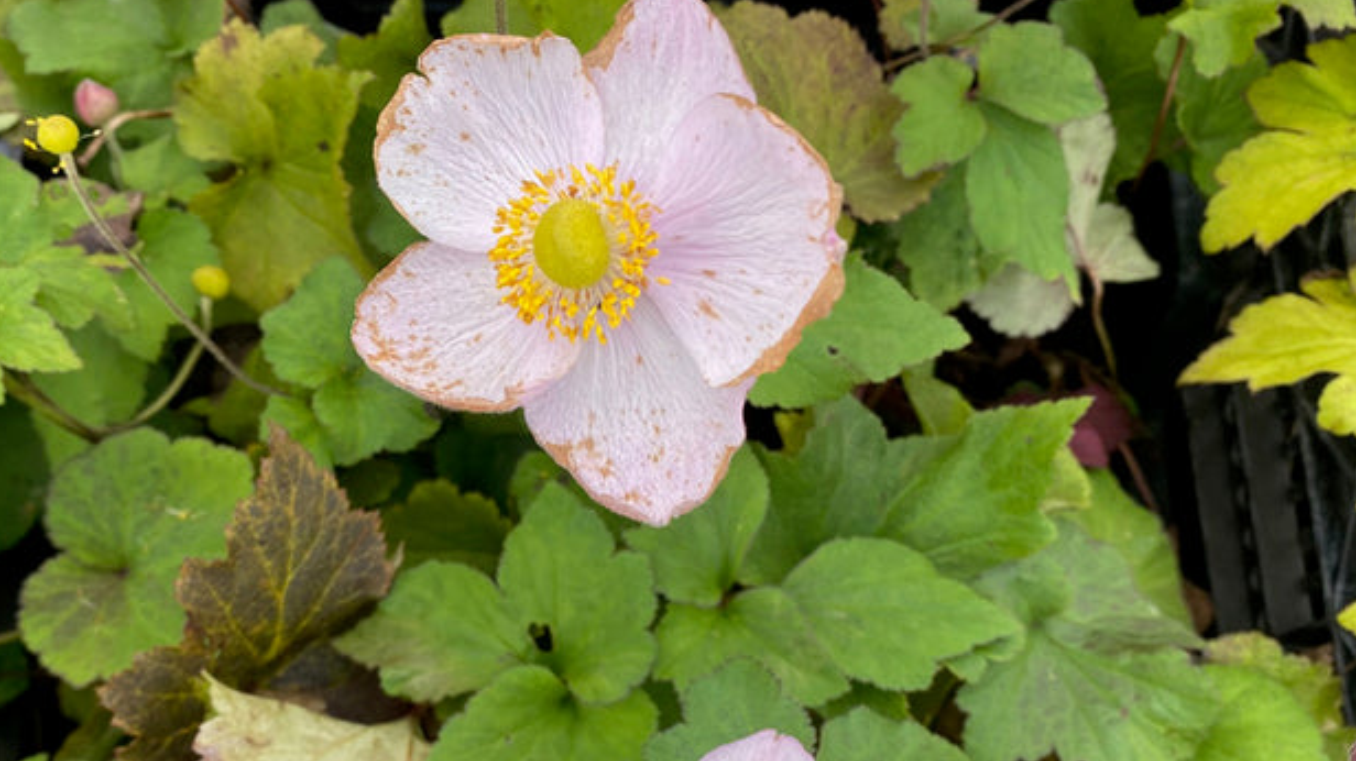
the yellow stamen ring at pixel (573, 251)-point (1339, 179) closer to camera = yellow stamen ring at pixel (573, 251)
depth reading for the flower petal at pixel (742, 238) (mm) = 236
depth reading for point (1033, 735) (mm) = 309
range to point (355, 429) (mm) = 309
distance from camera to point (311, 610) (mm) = 302
